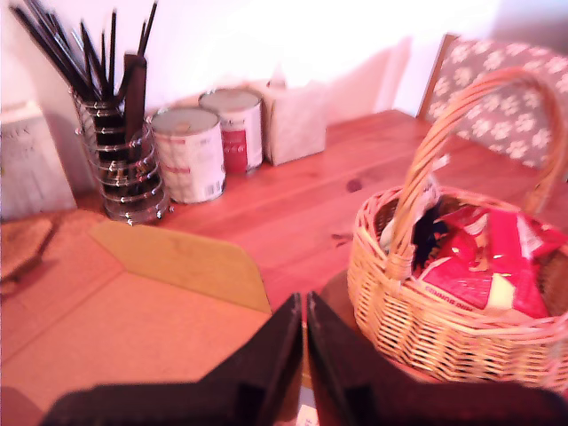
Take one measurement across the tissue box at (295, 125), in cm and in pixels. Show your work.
True size ≈ 12.6 cm
Edges: (287, 89), (303, 156)
Apparent size = √((303 − 287)² + (156 − 89)²) = 69 px
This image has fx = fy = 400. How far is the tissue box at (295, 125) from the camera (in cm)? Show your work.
Distance = focal length × true size ÷ apparent size = 400 × 12.6 ÷ 69 = 73.0 cm
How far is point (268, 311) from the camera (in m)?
0.366
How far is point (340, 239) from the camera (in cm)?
54.9
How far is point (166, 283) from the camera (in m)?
0.416
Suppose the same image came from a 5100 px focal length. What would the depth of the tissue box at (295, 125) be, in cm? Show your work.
Distance = focal length × true size ÷ apparent size = 5100 × 12.6 ÷ 69 = 931.3 cm
